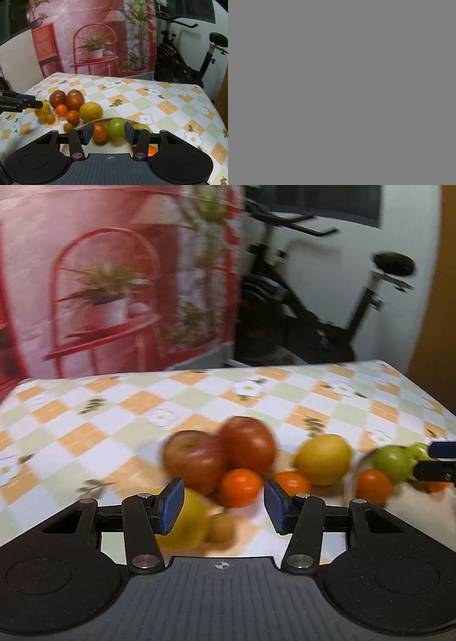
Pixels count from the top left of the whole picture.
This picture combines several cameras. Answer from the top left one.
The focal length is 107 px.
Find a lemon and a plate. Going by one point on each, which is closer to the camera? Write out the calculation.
Lemon: at (91, 111), depth: about 24.3 cm
Plate: at (99, 148), depth: about 20.5 cm
Depths: 20.5 < 24.3
Closer: plate
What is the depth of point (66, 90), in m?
0.44
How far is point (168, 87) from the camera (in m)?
0.39
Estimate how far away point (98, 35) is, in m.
0.82
